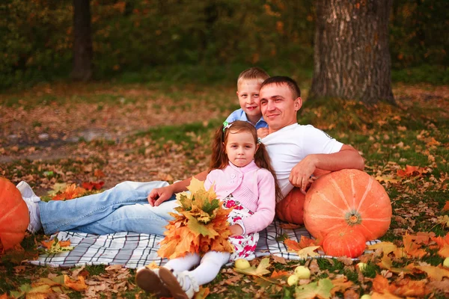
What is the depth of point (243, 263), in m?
3.544
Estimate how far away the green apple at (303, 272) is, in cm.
331.6
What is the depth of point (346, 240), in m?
3.623
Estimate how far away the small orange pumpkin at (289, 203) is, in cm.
431.2
